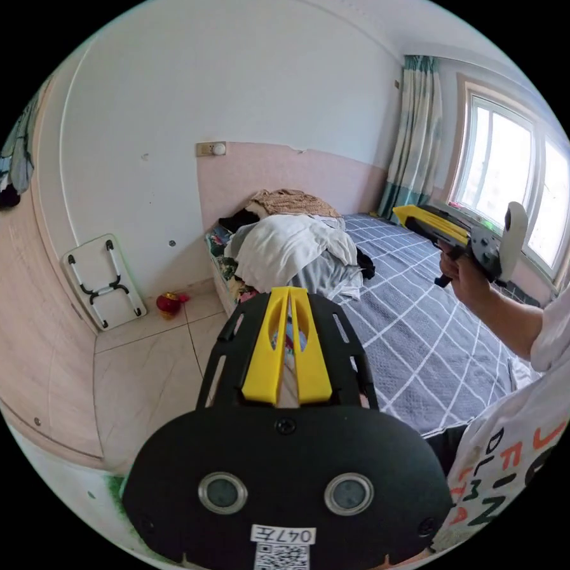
<question>is point (233, 183) more distant from the lens than point (367, 138)</question>
<answer>no</answer>
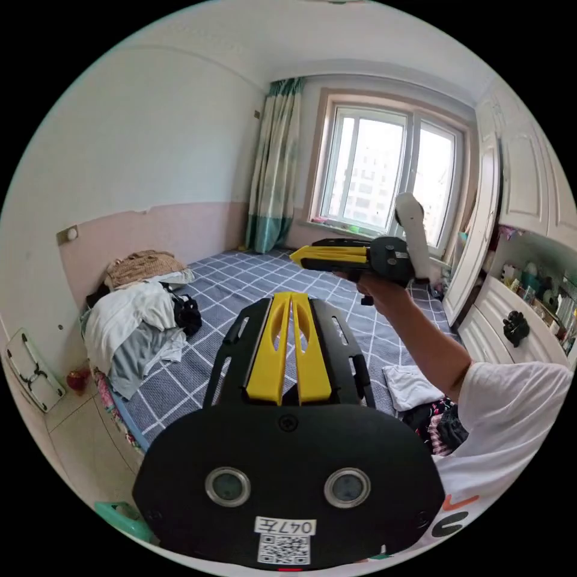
<question>is point (375, 178) more distant from the lens than point (204, 325)</question>
<answer>yes</answer>
